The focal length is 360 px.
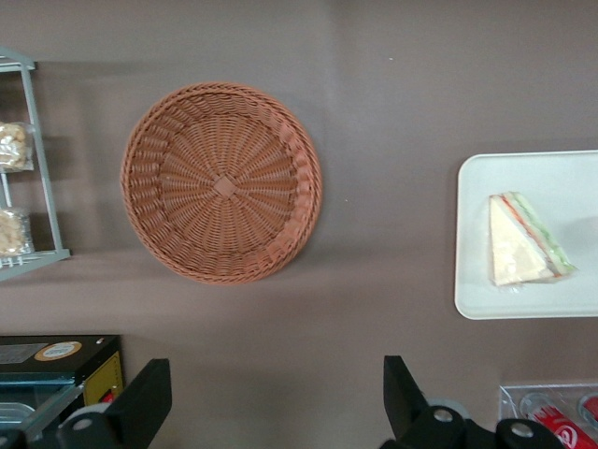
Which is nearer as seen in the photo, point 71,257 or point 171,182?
point 171,182

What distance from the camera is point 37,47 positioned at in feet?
1.833

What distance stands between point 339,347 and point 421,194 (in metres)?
0.288

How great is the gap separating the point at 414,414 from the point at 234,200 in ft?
1.611

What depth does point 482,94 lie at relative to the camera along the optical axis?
543 millimetres

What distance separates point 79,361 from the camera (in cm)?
53.4

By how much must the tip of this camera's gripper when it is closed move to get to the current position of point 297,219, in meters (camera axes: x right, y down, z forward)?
(0.006, -0.068, 0.384)

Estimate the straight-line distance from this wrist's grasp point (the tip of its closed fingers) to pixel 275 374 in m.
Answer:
0.505

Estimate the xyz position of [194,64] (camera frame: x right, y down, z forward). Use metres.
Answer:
(-0.164, -0.254, 0.553)

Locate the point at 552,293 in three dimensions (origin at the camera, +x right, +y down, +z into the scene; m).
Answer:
(0.406, 0.102, 0.582)

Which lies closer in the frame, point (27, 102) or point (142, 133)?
point (142, 133)

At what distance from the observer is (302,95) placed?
0.554 m

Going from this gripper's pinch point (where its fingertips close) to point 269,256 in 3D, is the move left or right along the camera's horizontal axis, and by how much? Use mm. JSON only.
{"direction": "left", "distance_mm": 37}

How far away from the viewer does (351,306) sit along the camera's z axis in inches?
23.68

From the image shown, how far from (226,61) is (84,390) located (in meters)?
0.529

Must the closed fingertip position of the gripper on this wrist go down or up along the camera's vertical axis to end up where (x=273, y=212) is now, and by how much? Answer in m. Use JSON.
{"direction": "up", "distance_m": 0.079}

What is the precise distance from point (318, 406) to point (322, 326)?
0.148 metres

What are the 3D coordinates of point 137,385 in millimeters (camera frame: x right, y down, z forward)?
(-55, 52, 121)

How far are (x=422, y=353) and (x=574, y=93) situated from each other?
464mm

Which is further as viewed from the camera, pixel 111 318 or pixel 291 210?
pixel 111 318

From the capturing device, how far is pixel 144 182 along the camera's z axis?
55.2 cm

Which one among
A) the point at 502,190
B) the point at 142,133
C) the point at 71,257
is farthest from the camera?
the point at 71,257

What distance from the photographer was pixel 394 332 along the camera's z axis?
60.6 centimetres

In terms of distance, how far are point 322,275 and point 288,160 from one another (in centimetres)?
19.3

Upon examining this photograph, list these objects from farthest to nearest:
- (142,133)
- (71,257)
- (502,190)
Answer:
(71,257)
(502,190)
(142,133)

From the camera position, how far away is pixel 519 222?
53.0cm

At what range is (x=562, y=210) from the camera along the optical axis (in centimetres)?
56.1
